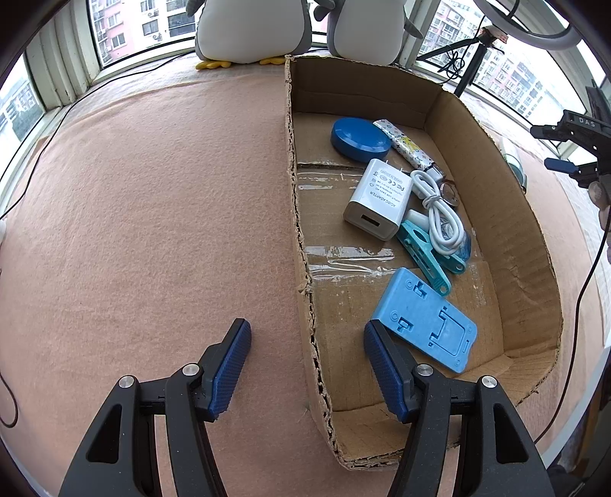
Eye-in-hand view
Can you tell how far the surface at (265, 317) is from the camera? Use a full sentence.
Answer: The surface at (265, 317) is at a depth of 5.0 inches.
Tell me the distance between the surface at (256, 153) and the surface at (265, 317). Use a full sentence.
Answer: The surface at (265, 317) lies at a distance from the surface at (256, 153) of about 5.0 inches.
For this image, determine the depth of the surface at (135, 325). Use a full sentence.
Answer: The surface at (135, 325) sits 4.4 inches from the camera.
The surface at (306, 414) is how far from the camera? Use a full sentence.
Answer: The distance between the lens and the surface at (306, 414) is 4.3 inches.
